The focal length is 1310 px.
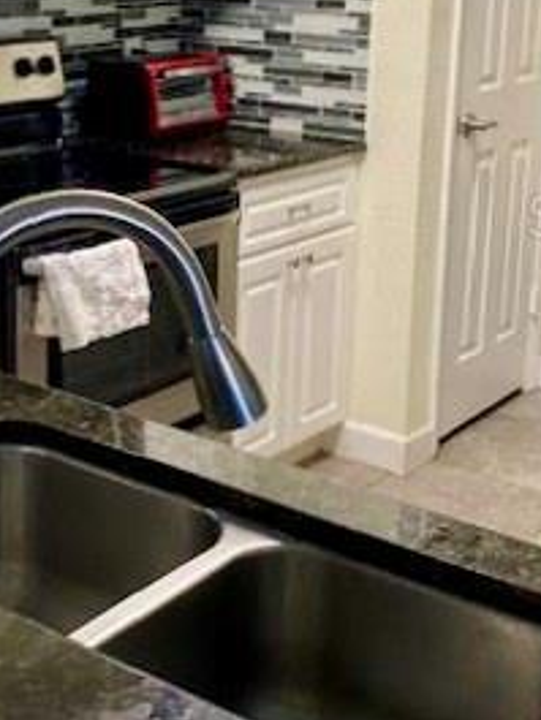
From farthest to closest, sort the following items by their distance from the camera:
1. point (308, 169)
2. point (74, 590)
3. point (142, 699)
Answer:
point (308, 169), point (74, 590), point (142, 699)

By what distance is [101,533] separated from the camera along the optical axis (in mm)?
1423

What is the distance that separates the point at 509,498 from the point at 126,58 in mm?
1589

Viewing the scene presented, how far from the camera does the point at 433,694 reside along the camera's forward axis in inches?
48.6

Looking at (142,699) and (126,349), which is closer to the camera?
(142,699)

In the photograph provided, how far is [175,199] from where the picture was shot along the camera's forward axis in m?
2.90

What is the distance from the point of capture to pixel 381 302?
3662 millimetres

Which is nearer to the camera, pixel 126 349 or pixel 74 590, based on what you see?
pixel 74 590

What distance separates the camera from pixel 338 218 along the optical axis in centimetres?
355

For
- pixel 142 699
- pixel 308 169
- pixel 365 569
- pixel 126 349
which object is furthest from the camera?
pixel 308 169

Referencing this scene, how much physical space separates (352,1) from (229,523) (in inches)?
97.4

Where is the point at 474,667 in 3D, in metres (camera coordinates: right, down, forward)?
(0.17, 0.26, 1.20)

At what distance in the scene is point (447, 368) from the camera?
3.90 metres

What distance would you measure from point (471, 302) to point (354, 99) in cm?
76

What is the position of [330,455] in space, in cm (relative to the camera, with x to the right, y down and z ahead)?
(17, 27, 384)

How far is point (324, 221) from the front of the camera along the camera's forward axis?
3496 millimetres

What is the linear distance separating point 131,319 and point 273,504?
144 centimetres

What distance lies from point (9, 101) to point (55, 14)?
1.16 feet

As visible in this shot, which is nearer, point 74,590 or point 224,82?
point 74,590

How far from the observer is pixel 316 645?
1.28 metres

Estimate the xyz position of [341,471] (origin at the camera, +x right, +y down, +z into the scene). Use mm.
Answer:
(191, 303, 3730)

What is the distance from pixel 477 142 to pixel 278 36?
2.11ft

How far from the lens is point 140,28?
3691 mm
